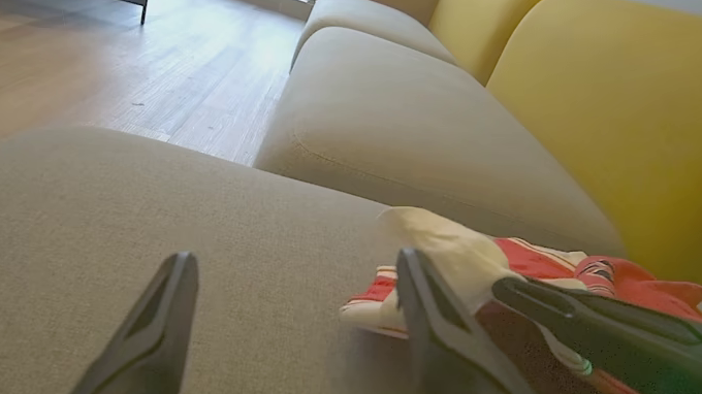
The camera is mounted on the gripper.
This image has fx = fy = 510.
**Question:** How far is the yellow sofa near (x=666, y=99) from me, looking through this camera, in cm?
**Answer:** 91.9 cm

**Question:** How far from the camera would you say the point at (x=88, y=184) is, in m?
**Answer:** 0.382 m

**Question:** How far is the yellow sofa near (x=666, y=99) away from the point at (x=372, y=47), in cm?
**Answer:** 79.1 cm

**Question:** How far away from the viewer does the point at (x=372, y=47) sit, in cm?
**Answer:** 149.5 cm

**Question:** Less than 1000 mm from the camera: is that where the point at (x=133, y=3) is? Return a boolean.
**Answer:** false

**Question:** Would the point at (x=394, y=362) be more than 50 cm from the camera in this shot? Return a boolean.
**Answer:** false

